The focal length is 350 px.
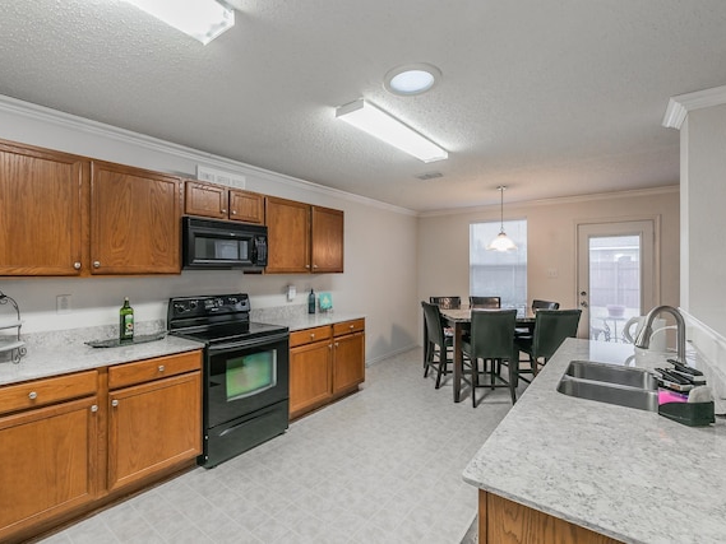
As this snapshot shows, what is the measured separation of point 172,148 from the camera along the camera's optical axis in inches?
114

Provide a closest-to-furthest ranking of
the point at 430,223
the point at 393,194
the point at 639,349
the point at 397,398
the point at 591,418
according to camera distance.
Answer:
the point at 591,418 → the point at 639,349 → the point at 397,398 → the point at 393,194 → the point at 430,223

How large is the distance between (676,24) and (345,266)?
3.72 m

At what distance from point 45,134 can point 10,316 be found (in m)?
1.18

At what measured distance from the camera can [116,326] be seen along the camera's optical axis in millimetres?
2563

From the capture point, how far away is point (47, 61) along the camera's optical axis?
1720mm

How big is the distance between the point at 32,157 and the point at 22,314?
97 centimetres

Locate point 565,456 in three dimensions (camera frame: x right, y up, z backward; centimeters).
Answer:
(59, -54, -104)

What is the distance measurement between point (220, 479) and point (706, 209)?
344cm

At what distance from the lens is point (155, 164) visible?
2798mm

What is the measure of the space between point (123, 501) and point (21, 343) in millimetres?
1106

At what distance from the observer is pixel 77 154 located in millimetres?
2213

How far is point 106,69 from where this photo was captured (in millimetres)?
1797

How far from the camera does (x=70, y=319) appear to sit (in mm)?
2347

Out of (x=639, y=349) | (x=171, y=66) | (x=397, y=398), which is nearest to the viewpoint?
(x=171, y=66)

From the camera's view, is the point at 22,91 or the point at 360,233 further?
the point at 360,233

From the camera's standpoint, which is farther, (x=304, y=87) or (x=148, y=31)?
(x=304, y=87)

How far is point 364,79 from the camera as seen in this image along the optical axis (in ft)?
6.37

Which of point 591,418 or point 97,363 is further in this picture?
point 97,363

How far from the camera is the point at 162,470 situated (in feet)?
7.40

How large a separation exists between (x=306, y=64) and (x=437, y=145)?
1429mm

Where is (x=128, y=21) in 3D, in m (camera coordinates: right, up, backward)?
(-0.98, 1.05, -1.45)

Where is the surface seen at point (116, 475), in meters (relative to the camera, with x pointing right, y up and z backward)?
(-1.43, -1.19, -2.02)
